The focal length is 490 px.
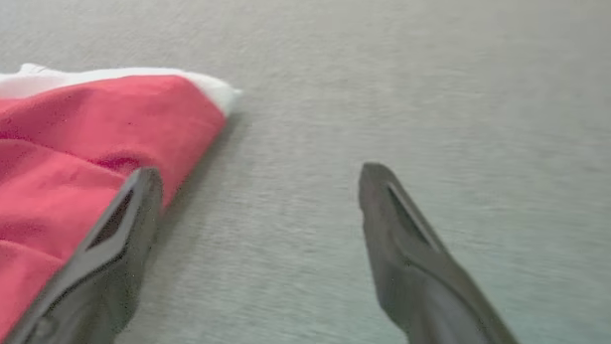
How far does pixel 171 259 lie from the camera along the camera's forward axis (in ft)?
0.611

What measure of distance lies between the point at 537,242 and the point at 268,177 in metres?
0.102

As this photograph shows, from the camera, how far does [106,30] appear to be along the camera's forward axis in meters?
0.313

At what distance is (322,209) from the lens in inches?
7.70

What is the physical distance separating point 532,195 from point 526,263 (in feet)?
0.102

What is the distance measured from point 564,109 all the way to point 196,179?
164 millimetres

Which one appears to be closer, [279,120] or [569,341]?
[569,341]

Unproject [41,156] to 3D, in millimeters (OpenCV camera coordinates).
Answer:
(-95, -5, 168)

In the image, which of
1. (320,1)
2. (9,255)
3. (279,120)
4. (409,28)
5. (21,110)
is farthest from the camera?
(320,1)

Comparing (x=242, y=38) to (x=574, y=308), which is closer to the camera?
(x=574, y=308)

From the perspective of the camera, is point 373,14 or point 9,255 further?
point 373,14

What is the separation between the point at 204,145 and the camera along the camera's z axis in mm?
207

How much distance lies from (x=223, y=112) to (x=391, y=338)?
0.117 metres

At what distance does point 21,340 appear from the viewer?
0.213 ft

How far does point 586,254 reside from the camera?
7.00 inches

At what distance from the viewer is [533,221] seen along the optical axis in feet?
0.613

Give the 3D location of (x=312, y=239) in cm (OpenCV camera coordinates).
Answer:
(0.2, 2.5, 18.7)

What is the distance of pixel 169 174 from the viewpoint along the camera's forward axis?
183 millimetres

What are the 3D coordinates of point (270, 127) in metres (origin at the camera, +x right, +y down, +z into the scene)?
(-0.017, -0.021, 0.228)

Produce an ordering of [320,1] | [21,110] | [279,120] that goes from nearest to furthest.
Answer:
[21,110], [279,120], [320,1]

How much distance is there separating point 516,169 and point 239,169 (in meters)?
0.112

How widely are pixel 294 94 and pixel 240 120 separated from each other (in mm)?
31

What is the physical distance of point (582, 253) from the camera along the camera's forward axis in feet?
0.583
